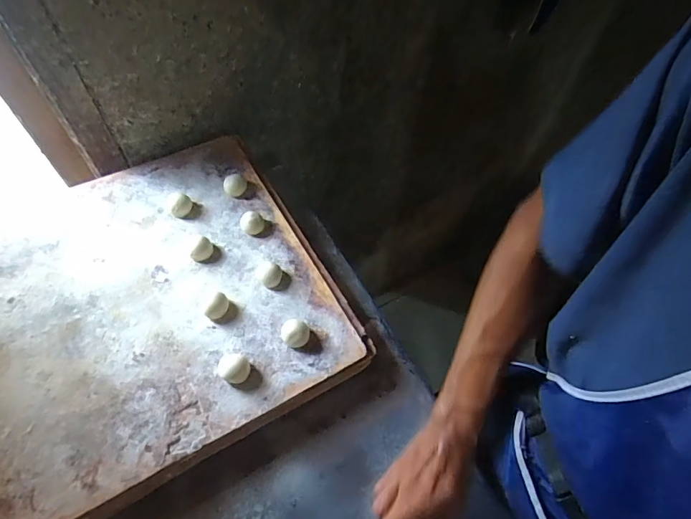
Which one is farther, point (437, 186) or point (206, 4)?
point (437, 186)

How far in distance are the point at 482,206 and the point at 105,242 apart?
1.193 metres

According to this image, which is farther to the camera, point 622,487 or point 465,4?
point 465,4

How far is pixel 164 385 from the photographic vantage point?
1.552 ft

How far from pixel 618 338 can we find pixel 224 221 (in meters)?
0.485

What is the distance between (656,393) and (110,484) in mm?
473

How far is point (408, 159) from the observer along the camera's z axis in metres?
1.132

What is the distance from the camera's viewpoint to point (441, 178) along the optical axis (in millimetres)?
1310

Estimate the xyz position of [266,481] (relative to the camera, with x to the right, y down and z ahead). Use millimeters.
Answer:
(-88, 246, 469)

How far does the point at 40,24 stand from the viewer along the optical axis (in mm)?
495

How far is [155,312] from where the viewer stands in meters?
0.520

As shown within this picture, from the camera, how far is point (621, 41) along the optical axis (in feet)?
3.429

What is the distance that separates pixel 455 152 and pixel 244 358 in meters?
0.965

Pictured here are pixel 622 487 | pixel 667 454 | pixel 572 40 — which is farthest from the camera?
pixel 572 40

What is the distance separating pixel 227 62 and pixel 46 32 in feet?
0.742

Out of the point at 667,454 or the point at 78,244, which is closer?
the point at 667,454

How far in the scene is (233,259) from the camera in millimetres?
564

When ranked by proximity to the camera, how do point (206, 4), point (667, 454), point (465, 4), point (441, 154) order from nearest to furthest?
point (667, 454)
point (206, 4)
point (465, 4)
point (441, 154)

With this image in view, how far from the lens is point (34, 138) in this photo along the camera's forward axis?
67.3cm

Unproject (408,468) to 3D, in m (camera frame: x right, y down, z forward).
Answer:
(0.068, 0.223, 0.450)

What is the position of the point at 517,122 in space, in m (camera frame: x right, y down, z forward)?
(0.506, -0.401, 1.241)

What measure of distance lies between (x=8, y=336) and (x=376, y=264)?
1.155 meters

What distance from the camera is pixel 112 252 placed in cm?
56.4
